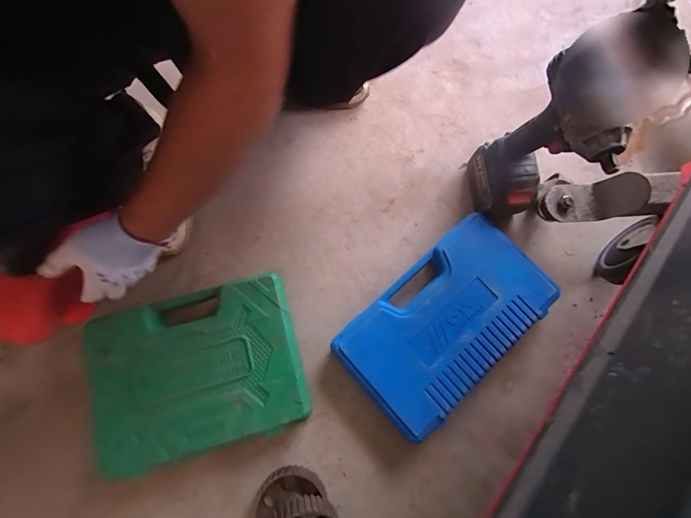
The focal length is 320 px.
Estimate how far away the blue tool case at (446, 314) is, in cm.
50.4
